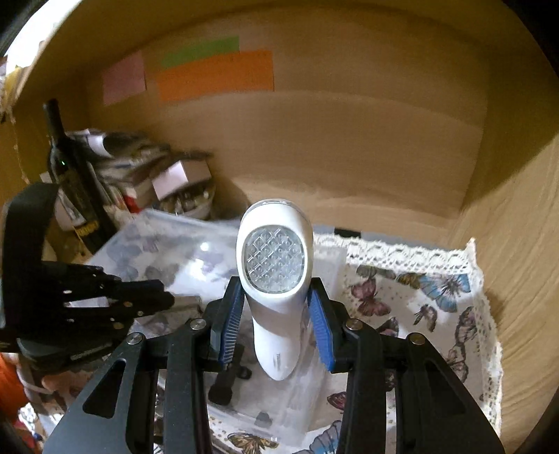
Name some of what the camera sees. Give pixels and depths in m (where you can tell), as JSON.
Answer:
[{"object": "round patterned lens", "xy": [274, 265], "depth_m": 0.101}, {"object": "butterfly-print cloth", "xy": [419, 293], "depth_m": 0.219}, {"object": "wooden side wall", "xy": [517, 244]}, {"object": "dark bottle", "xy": [70, 175]}]

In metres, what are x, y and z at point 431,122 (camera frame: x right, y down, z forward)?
(0.213, -0.148, 0.205)

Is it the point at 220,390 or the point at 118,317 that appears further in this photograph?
the point at 220,390

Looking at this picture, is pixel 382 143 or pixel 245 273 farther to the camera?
pixel 382 143

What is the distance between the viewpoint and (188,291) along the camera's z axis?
9.60 inches

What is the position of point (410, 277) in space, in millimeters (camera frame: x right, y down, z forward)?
(181, 60, 239)

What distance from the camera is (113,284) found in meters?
0.152

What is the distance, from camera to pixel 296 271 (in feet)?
0.331

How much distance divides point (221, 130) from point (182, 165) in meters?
0.083

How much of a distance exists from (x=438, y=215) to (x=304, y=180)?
0.237 metres

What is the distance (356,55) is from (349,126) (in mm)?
103

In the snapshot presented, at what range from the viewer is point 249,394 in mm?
152

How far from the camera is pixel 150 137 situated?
34.2 centimetres

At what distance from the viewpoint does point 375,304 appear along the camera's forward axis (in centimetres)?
21.8

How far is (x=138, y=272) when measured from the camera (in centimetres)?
26.1

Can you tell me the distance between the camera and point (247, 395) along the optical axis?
15.2 centimetres

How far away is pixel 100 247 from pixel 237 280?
342 mm

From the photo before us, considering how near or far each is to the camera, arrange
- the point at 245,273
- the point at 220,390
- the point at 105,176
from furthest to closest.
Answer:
the point at 105,176 → the point at 220,390 → the point at 245,273
